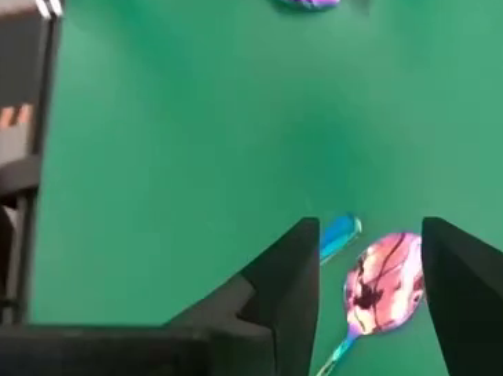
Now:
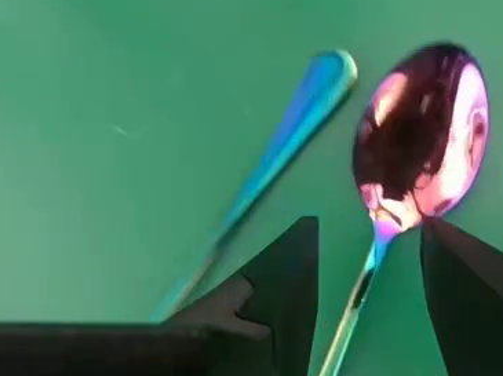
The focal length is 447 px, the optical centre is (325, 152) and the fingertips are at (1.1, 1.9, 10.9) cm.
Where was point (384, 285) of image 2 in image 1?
[343, 371]
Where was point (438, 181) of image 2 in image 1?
[390, 309]
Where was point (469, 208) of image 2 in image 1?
[404, 334]
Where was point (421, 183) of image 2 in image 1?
[380, 306]
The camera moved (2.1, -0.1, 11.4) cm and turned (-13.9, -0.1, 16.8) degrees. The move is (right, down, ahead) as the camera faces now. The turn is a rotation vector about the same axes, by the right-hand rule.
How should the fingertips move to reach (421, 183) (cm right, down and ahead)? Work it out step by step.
In image 1: (380, 306)
Lens distortion: too large to triangulate
Depth ≈ 13.2 cm
Right of the camera = (x − centre x) × depth ÷ focal length = (421 − 325) × 13.2 ÷ 447 = 2.8 cm
Down from the camera = (y − centre y) × depth ÷ focal length = (183 − 152) × 13.2 ÷ 447 = 0.9 cm
Offset = (right, down, depth) − fingertips = (2.8, 0.9, 13.2) − (1.1, 1.9, 10.9) = (1.7, -1.0, 2.3) cm
Between the fingers? no
